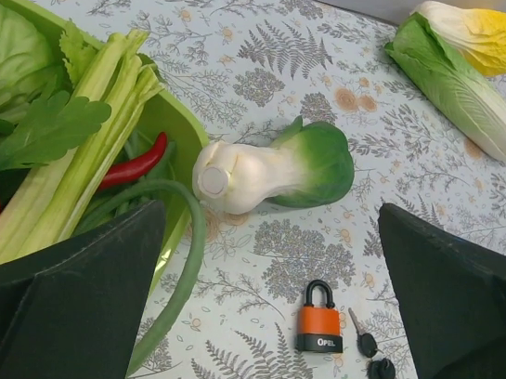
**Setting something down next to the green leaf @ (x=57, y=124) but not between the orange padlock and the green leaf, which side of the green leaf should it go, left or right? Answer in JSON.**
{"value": "left"}

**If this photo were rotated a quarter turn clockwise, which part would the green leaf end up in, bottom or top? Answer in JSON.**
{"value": "top"}

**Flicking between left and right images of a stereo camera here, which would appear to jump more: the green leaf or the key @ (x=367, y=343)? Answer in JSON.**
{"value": "the green leaf"}

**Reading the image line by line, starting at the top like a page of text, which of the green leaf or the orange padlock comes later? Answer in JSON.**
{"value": "the orange padlock"}

